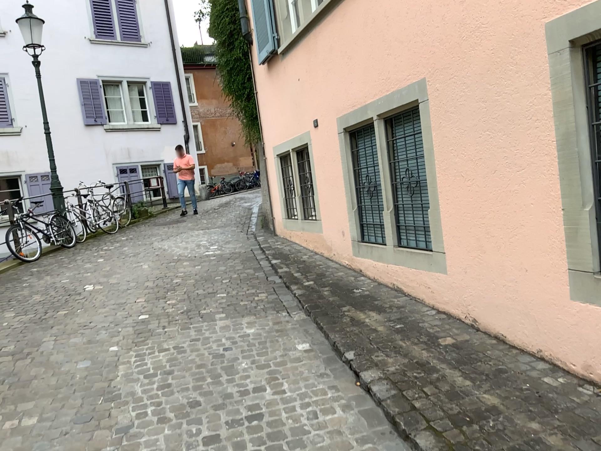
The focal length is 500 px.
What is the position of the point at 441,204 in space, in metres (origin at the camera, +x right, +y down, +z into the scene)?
(1.02, -0.15, 3.49)

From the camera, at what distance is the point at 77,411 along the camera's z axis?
9.71ft

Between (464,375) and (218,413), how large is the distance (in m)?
1.39

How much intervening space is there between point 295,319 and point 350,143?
72.7 inches

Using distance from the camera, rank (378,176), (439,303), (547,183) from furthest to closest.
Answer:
(378,176) → (439,303) → (547,183)

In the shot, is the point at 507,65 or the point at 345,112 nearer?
the point at 507,65

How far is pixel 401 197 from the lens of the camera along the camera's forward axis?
4152mm

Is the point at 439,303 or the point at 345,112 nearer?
the point at 439,303

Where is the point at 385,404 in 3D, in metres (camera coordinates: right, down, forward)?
(0.47, 0.94, 2.64)

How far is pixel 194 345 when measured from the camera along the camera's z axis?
3826mm

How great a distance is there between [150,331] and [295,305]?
1292mm

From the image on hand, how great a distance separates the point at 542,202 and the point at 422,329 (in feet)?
4.20

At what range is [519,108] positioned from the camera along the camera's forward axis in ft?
8.91

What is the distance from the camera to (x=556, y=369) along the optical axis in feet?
9.12

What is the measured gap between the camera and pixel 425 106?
11.6ft

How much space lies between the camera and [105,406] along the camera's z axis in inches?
117

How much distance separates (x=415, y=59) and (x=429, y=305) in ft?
6.11

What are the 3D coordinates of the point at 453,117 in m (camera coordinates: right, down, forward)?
(1.02, -0.70, 3.25)

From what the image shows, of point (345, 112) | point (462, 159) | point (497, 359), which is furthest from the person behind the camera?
point (345, 112)

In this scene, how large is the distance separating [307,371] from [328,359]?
219mm

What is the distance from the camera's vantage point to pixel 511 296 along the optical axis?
299 cm

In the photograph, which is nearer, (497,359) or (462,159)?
(497,359)

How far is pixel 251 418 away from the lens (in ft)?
8.93
